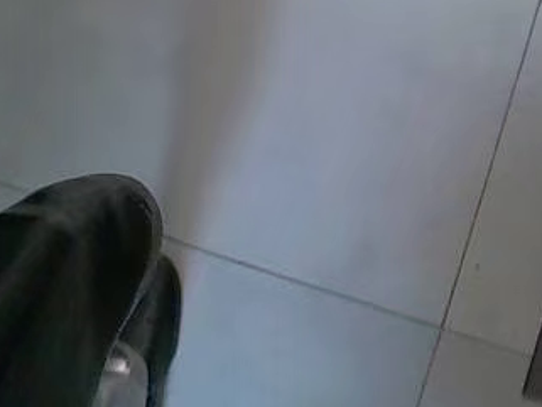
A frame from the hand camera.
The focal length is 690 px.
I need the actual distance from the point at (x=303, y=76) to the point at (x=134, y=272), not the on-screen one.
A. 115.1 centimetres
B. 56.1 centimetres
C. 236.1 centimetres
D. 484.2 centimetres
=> B. 56.1 centimetres
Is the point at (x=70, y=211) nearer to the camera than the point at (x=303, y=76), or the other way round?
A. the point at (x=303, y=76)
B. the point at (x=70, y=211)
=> B. the point at (x=70, y=211)
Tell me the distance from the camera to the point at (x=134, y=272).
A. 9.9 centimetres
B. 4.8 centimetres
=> A. 9.9 centimetres
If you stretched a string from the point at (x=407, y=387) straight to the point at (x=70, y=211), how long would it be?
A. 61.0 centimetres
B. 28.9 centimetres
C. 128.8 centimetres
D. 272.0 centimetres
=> A. 61.0 centimetres
